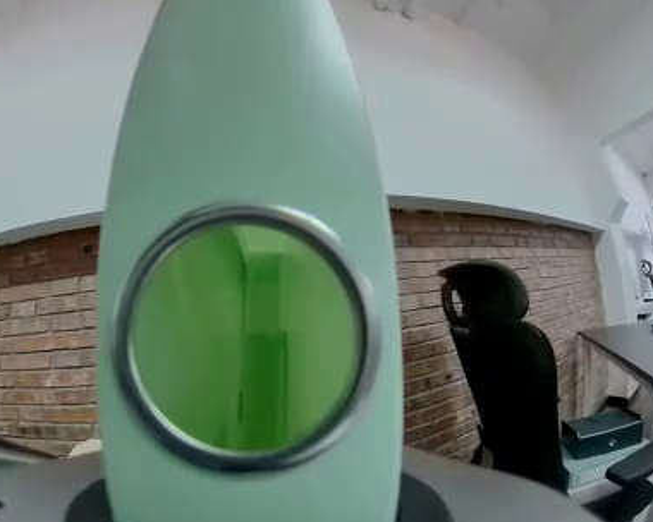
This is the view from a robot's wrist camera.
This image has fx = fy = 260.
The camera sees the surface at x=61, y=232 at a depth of 57.7 cm.
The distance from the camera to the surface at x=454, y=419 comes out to 88.3 cm.
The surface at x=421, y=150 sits 98.0 cm from the camera.
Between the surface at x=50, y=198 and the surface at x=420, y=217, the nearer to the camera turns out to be the surface at x=50, y=198.
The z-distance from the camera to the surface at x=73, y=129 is 56.0 cm.
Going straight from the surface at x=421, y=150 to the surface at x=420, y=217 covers 25.4 cm.
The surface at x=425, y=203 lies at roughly 96.6 cm from the camera.
